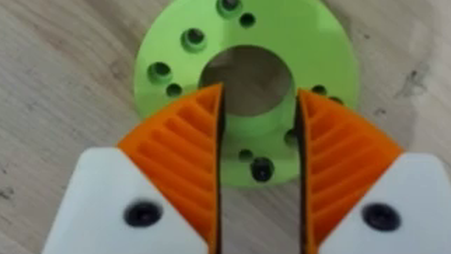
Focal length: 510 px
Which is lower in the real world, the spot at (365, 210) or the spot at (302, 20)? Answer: spot at (302, 20)
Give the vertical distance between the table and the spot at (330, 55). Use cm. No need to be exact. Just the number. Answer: 2
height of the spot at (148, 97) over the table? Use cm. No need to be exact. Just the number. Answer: 2
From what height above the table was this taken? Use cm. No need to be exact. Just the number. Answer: 21
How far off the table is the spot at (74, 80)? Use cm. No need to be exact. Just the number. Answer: 0
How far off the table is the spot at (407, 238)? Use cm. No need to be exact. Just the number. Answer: 12
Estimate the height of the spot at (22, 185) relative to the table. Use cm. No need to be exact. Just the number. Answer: 0
